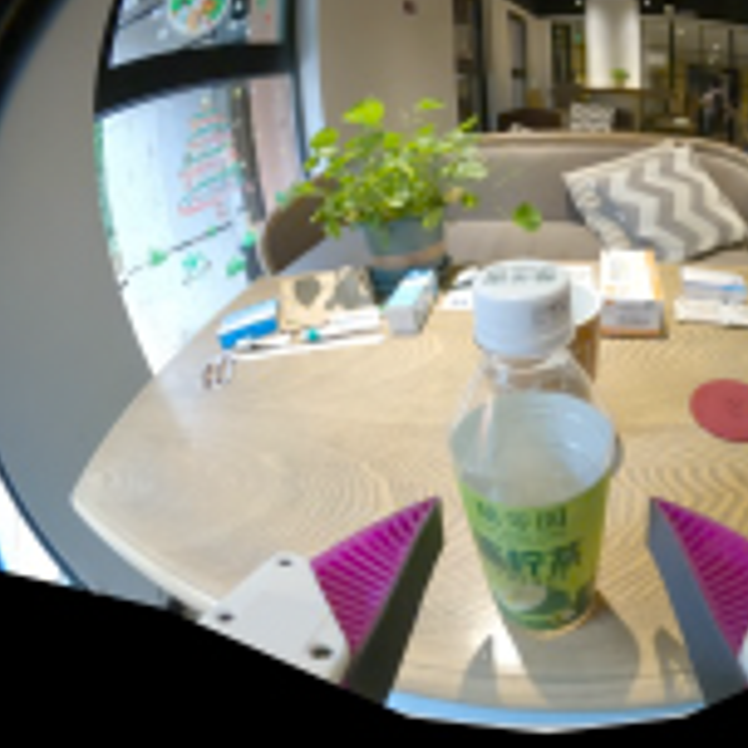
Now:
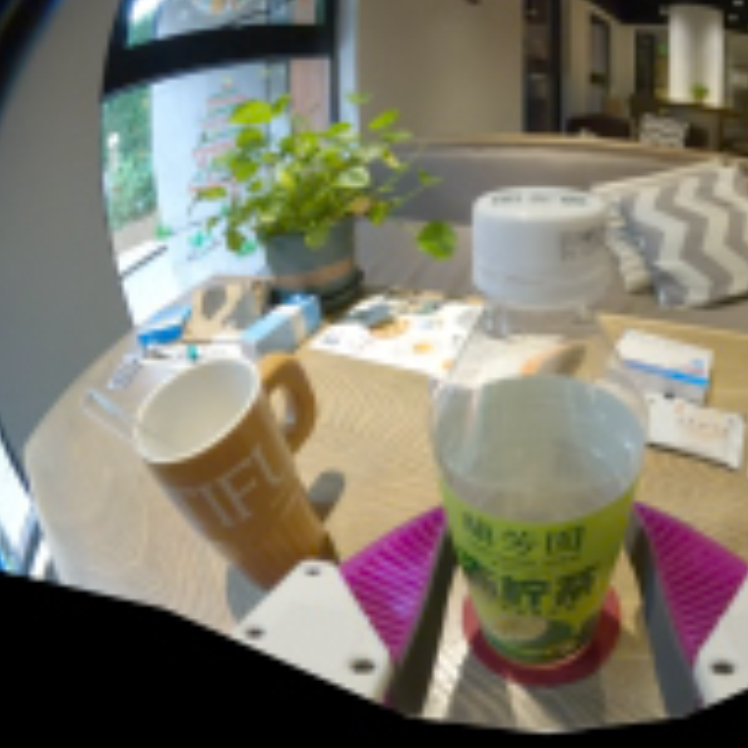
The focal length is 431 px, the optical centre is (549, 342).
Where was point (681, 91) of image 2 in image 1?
[602, 76]
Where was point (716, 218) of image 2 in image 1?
[680, 191]
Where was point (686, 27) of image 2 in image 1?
[603, 15]
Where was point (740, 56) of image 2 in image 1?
[655, 37]
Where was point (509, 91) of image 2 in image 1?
[445, 93]
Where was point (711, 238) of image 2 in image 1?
[679, 207]
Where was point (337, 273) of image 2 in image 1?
[434, 253]
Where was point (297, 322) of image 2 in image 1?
[427, 290]
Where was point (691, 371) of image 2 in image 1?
[735, 285]
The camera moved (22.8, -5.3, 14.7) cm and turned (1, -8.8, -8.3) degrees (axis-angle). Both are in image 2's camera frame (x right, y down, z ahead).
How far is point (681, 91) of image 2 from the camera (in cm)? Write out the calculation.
In image 1: (602, 76)
Lens distortion: too large to triangulate
Depth by eye ≈ 409.0 cm
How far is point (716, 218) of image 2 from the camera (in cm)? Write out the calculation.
In image 1: (680, 191)
Lens distortion: too large to triangulate
Depth by eye ≈ 103.7 cm
